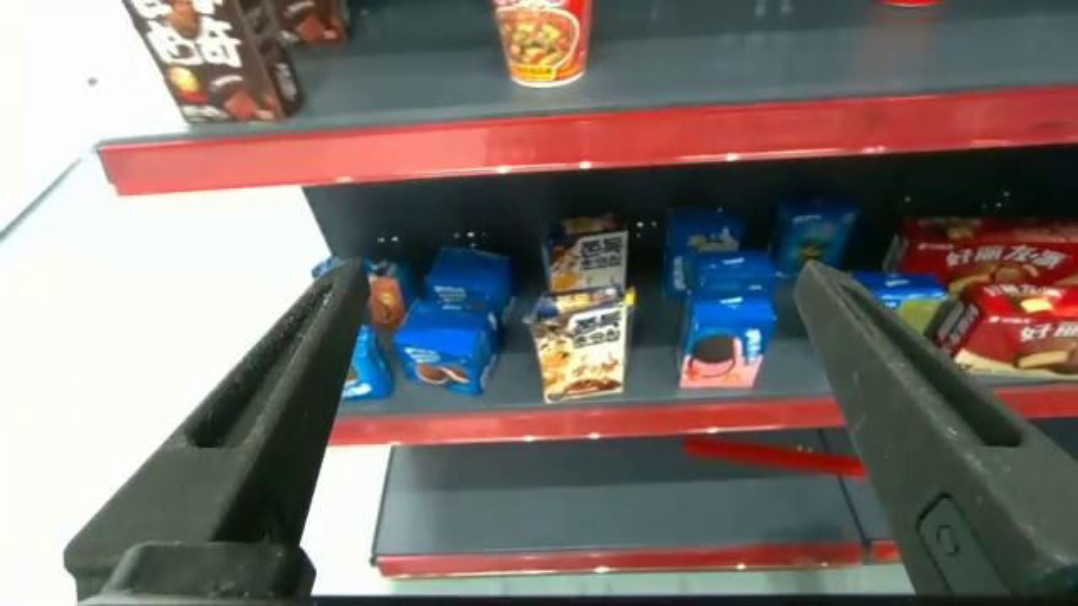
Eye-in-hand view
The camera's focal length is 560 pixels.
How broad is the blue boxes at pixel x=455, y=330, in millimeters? 132 mm
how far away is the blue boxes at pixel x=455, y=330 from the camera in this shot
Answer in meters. 0.711 m
